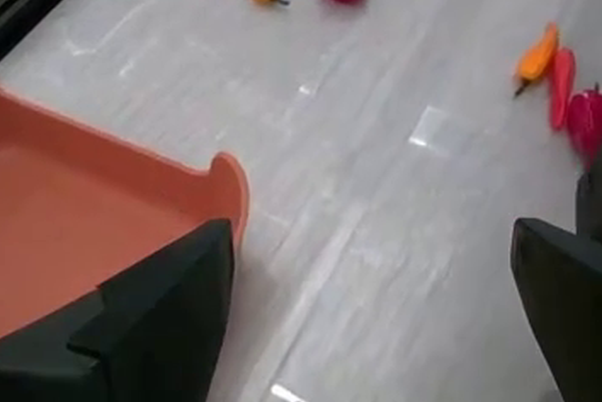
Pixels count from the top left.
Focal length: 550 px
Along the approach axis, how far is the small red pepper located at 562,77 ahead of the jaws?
about 24.6 centimeters

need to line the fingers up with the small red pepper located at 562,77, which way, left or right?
right

